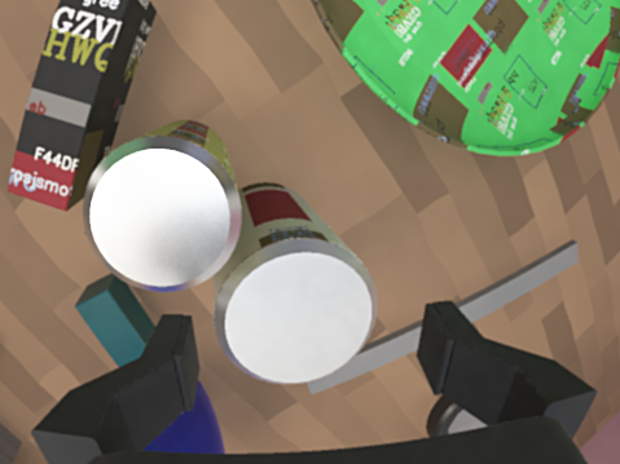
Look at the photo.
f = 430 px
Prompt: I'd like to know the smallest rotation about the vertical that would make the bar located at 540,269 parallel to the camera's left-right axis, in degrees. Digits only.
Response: 19

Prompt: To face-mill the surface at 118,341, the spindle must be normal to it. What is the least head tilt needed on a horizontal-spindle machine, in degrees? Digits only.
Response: 90

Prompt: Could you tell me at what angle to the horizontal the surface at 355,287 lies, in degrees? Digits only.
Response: 0

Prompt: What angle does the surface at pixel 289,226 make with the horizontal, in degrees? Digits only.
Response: 90

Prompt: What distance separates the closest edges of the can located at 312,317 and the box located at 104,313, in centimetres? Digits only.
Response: 6

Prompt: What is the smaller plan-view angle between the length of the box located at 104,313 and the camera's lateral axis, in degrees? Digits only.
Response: 66

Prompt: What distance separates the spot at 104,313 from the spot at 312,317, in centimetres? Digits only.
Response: 14

